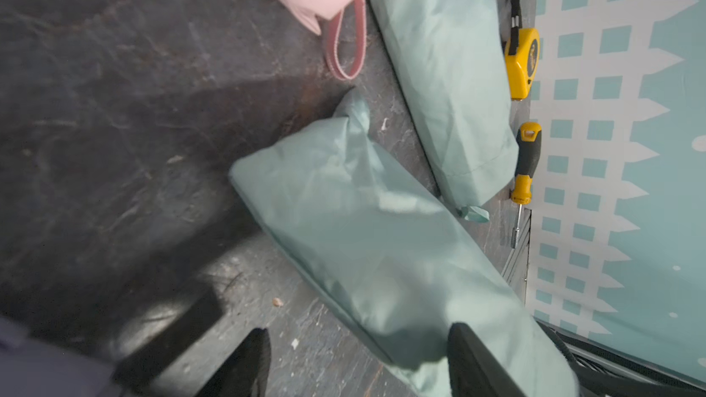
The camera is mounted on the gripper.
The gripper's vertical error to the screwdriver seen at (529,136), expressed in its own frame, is 1 inch down.
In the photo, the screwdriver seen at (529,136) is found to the right of the gripper.
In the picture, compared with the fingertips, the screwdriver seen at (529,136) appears higher.
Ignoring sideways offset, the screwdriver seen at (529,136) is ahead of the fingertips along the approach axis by 12 inches.
